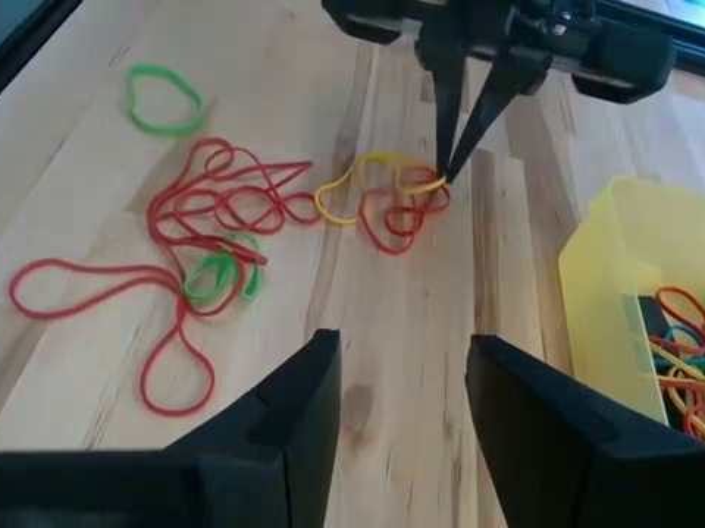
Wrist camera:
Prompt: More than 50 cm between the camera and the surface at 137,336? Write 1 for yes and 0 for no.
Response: 0

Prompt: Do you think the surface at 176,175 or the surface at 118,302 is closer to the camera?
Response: surface at 118,302

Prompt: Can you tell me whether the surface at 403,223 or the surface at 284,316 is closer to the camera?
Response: surface at 284,316

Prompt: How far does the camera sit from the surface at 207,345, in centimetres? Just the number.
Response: 24.2

